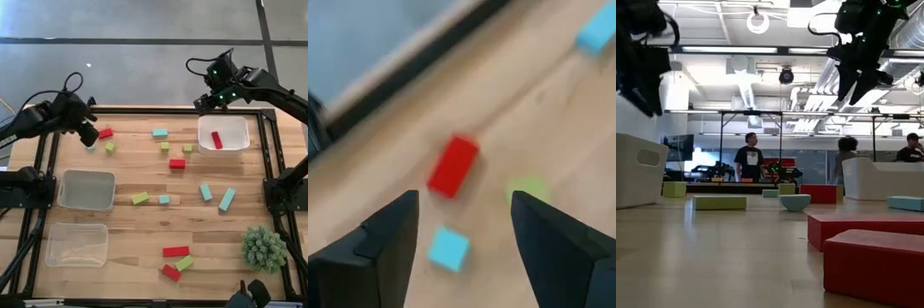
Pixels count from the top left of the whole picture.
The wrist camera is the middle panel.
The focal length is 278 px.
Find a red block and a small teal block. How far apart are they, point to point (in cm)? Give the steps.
Red block: at (453, 167), depth ~ 26.1 cm
Small teal block: at (449, 248), depth ~ 24.4 cm
Gap in the image plane ~ 7.1 cm
Depth gap = 26.1 - 24.4 = 1.7 cm
Distance = sqrt(gap in the image plane**2 + depth gap**2) = sqrt(7.1**2 + 1.7**2) = 7.3 cm
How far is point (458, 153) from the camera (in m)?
0.265
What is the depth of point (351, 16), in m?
1.290
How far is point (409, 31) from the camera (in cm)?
125.2
